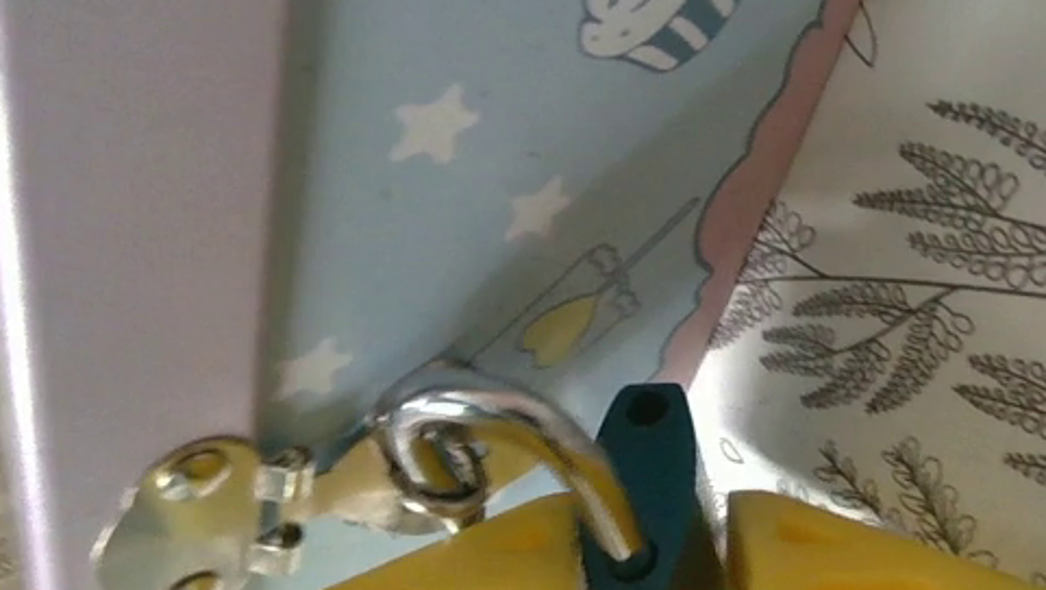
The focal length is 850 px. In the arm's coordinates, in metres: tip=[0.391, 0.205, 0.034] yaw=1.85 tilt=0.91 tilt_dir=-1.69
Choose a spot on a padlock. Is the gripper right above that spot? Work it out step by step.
Padlock: pixel (651, 466)
Spot straight below the gripper: (784, 479)
Error right in the picture ≈ 0.003 m
Error up in the picture ≈ 0.010 m
Picture right, in the arm's axes = (cos(yaw), sin(yaw)) = (cos(1.85), sin(1.85)) = (-0.276, 0.961)
Picture up, in the arm's axes = (-sin(yaw), cos(yaw)) = (-0.961, -0.276)
Move = error right · picture right + error up · picture up = 0.003 · (-0.276, 0.961) + 0.010 · (-0.961, -0.276) = (-0.010, 0.000) m
New position = tip + move = (0.391, 0.205) + (-0.010, 0.000) = (0.381, 0.205) m
Distance to move = √((-0.010)² + 0.000²) = 0.010 m
Lined up (within 0.02 m)? 0.010 < 0.02, so yes
